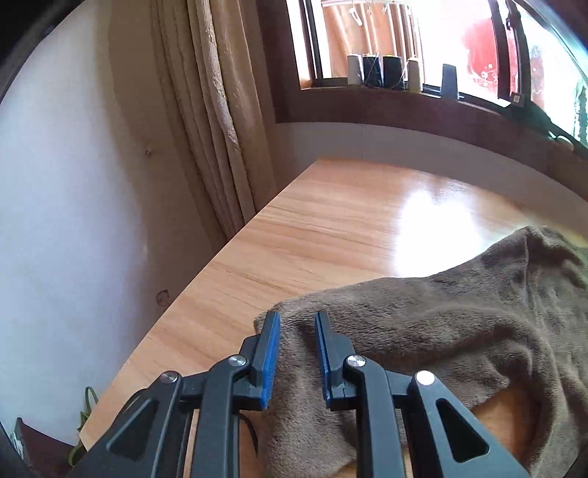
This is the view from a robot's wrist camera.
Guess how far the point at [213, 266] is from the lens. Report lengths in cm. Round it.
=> 29 centimeters.
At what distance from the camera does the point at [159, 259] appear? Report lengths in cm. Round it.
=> 87 centimeters.
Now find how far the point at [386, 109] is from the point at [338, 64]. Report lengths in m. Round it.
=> 0.26 meters.
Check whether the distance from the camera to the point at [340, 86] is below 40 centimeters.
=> Nope.
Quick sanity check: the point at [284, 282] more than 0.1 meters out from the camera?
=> Yep.
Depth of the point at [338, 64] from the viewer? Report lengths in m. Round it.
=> 0.56 meters.
